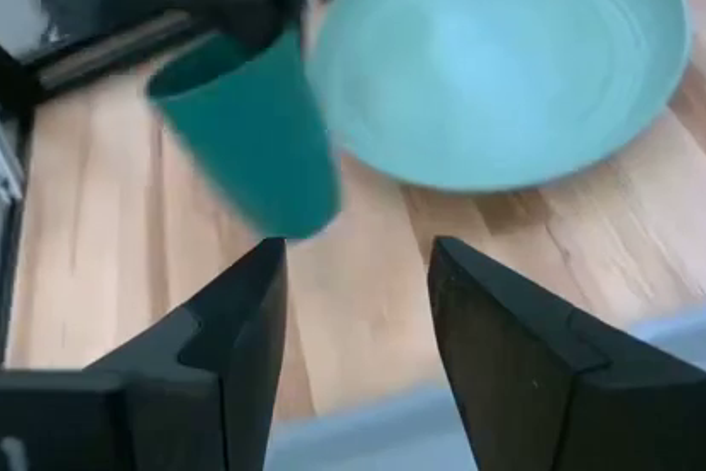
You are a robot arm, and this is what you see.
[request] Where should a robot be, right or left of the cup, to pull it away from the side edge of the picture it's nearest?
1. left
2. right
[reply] 2
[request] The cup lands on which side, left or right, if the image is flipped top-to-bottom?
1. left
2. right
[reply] 1
